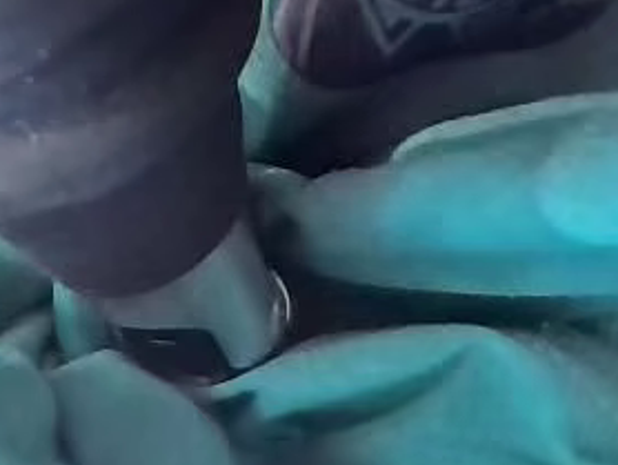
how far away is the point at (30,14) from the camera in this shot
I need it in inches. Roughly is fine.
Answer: 2in
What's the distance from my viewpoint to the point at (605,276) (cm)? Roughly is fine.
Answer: 7cm
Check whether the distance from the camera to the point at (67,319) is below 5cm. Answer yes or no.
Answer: no
